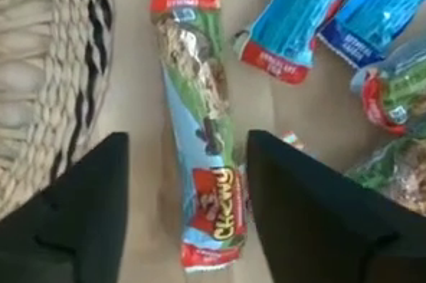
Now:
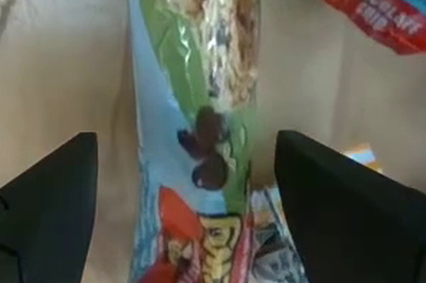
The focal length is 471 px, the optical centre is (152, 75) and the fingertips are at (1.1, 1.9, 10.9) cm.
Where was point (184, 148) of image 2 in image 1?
[199, 138]
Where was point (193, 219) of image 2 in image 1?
[209, 176]
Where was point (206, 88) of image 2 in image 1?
[205, 109]
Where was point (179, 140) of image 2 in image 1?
[196, 134]
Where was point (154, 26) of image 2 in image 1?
[177, 85]
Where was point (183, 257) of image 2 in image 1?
[209, 202]
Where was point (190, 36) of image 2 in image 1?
[194, 87]
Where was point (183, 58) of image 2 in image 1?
[192, 96]
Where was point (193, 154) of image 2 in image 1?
[203, 139]
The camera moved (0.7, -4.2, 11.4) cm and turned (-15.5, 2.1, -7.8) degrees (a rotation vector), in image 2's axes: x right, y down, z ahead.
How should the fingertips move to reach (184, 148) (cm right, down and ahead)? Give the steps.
Same point in image 1: (199, 138)
Lens distortion: small
Without the rotation = (199, 138) rotated by (15.5, -2.1, 7.8) degrees = (181, 15)
Shift in y = 15 - 148 = -133 px
Pixels from centre = 15 - 75 = -60 px
Depth = (focal length * move down - pixels from centre * move ahead) / shift = (471 * (-4.2) - (-60) * 11.4) / (-133) = (-1978.2 - (-684)) / (-133) = -1294.2 / (-133) = 9.7 cm
Right of the camera = (x - centre x) * depth / focal length = (184 - 152) * 9.7 / 471 = 0.7 cm
Down from the camera = (y - centre y) * depth / focal length = (148 - 75) * 9.7 / 471 = 1.5 cm
From the fingertips = (right, down, depth) - fingertips = (0.7, 1.5, 9.7) - (1.1, 1.9, 10.9) = (-0.4, -0.4, -1.2) cm
Is that point where the fingertips would close? yes
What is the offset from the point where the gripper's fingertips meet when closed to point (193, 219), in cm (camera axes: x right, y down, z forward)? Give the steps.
Same point in image 1: (209, 176)
Lens distortion: small
Without the rotation = (209, 176) rotated by (15.5, -2.1, 7.8) degrees = (185, 53)
Shift in y = 53 - 219 = -166 px
Pixels from centre = 53 - 75 = -22 px
Depth = (focal length * move down - pixels from centre * move ahead) / shift = (471 * (-4.2) - (-22) * 11.4) / (-166) = (-1978.2 - (-250.8)) / (-166) = -1727.4 / (-166) = 10.4 cm
Right of the camera = (x - centre x) * depth / focal length = (193 - 152) * 10.4 / 471 = 0.9 cm
Down from the camera = (y - centre y) * depth / focal length = (219 - 75) * 10.4 / 471 = 3.2 cm
From the fingertips = (right, down, depth) - fingertips = (0.9, 3.2, 10.4) - (1.1, 1.9, 10.9) = (-0.2, 1.3, -0.5) cm
Is that point where the fingertips would close? maybe
